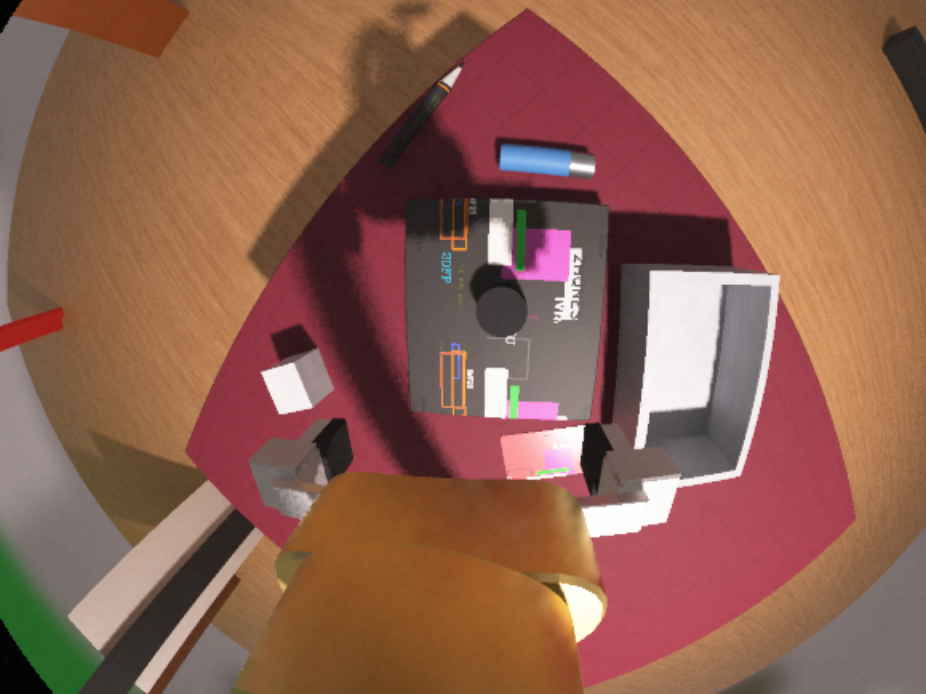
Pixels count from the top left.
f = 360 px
Please state the horizontal and vertical adjustment that aligns the gripper's axis with the battery near (547, 160). No need to be exact. -> right 0.05 m, up 0.15 m
Along the gripper's pointing direction, how far is the fingertip plane from the cap near (502, 311)? No need to be exact. -> 0.10 m
How much farther forward along the gripper's pointing direction is the marker near (418, 119) than the fingertips? No need to be exact. -> 0.14 m
Is 0.075 m more than the distance from the fingertips to the box near (525, 259)? -> no
Which way is the marker near (418, 119), left or right of the gripper jaws? -> left
What's the horizontal offset of the cube near (298, 381) from the tool tip in this view? No need to be exact. -> left 0.15 m
Which one are the fingertips closer to: the bin near (694, 363) or the card near (542, 453)? -> the card
How far off are the gripper fingertips from pixel (240, 430)? No need to be exact. -> 0.36 m
